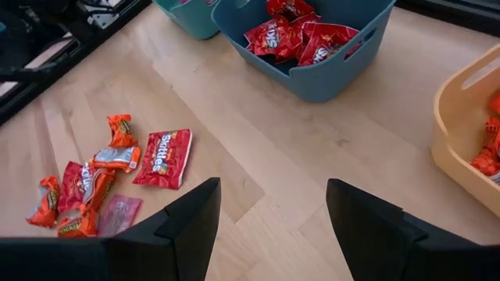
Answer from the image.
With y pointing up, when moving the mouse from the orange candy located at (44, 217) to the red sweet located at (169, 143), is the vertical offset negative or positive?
positive
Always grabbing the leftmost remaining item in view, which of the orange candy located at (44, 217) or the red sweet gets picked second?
the red sweet
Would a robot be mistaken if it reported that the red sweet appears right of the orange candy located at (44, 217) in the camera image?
no
